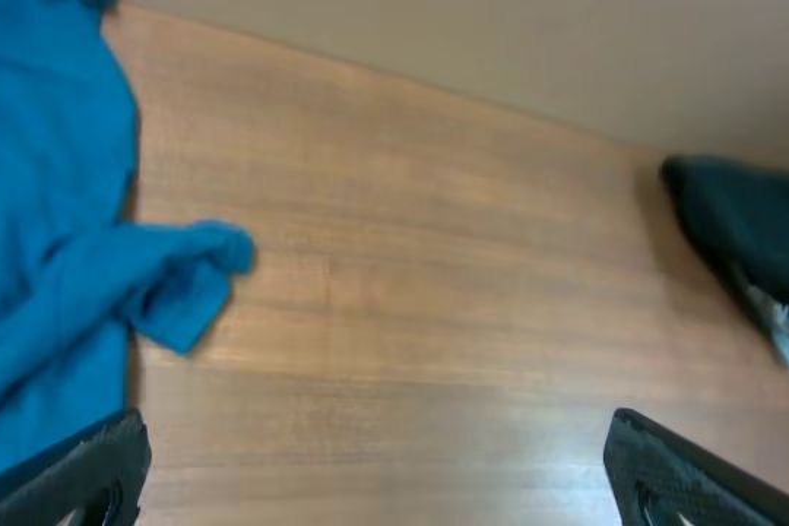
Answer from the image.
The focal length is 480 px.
What distance is the blue cloth @ x=40, y=275 from the robot's fingertips, in centimetres? Leave out the unit. -> 28.8
